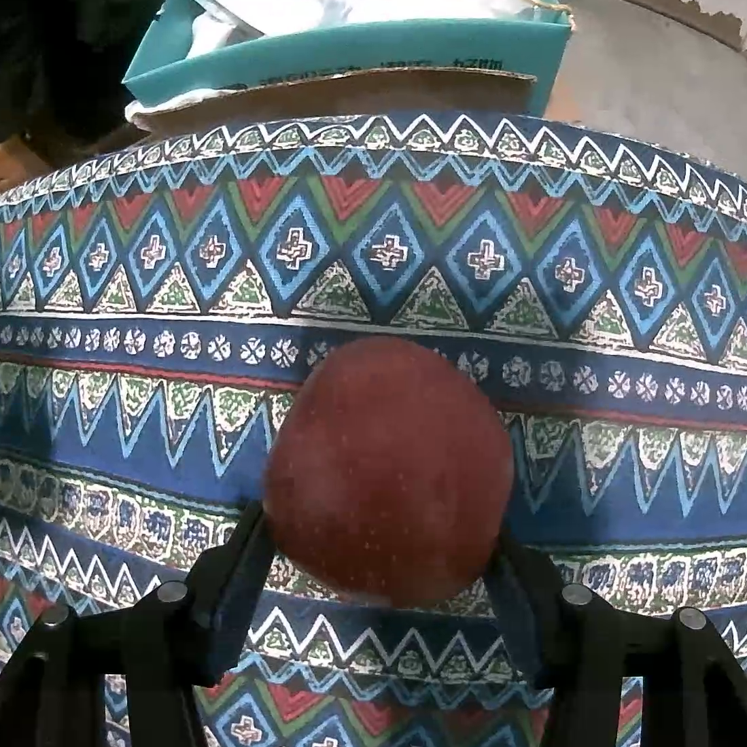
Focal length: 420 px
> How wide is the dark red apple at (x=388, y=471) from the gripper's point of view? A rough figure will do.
The dark red apple at (x=388, y=471): about 0.06 m.
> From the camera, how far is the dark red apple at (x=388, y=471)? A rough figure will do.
Around 0.08 m.
